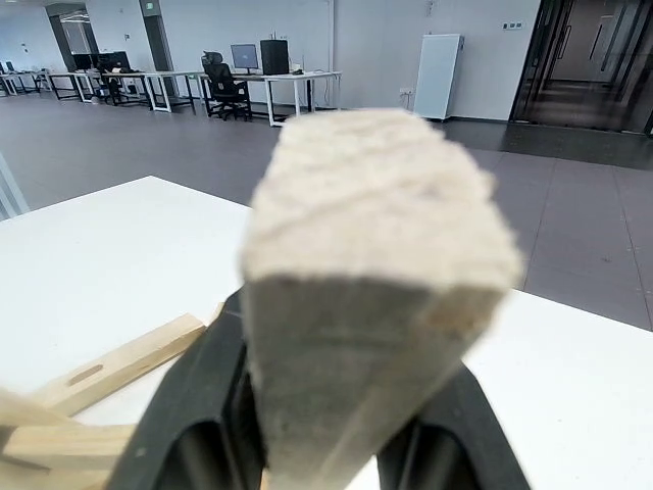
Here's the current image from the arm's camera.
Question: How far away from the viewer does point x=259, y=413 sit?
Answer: approximately 6.2 cm

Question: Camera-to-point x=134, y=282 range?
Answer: approximately 36.4 cm

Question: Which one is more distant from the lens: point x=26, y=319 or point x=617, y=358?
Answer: point x=26, y=319

